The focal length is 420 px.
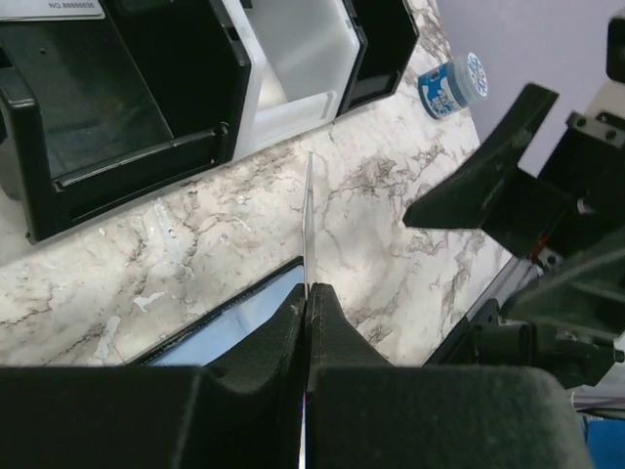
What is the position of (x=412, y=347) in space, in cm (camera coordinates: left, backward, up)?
(-10.2, -42.5, -11.5)

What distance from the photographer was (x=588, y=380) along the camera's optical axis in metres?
0.409

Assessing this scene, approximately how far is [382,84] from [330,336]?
367 millimetres

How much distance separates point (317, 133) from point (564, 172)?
8.12 inches

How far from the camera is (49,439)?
3.1 centimetres

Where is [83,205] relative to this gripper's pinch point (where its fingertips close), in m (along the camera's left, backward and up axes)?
(0.101, -0.042, 0.033)

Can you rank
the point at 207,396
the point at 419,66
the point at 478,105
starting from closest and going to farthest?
the point at 207,396
the point at 419,66
the point at 478,105

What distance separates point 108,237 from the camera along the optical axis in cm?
23.4

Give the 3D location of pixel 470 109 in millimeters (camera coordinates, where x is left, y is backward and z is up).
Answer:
(-272, -719, 215)

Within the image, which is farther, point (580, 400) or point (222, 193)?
point (580, 400)

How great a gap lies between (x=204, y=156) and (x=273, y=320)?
0.530 ft

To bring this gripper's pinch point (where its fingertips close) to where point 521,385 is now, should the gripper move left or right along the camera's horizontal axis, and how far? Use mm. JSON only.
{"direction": "right", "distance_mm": 17}

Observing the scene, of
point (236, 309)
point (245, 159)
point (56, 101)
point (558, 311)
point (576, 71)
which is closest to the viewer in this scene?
point (558, 311)

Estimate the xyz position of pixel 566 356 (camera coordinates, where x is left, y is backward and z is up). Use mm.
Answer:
(-256, -411, -122)

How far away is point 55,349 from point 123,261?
0.054 m

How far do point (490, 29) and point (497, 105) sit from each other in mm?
118

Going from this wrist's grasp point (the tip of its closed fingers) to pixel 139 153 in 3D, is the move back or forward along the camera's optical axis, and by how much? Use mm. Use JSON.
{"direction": "forward", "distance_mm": 56}

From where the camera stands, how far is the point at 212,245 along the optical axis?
28.1cm

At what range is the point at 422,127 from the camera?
1.792 feet

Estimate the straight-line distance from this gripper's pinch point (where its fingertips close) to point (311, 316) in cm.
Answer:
4.0

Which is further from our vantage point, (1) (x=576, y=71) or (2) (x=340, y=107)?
(1) (x=576, y=71)

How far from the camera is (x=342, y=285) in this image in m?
0.367

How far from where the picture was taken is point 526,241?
26.5 cm

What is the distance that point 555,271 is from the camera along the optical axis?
0.192 meters

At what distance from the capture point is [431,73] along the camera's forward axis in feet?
1.820

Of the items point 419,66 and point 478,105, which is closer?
point 419,66

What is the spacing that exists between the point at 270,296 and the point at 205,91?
13.9 cm
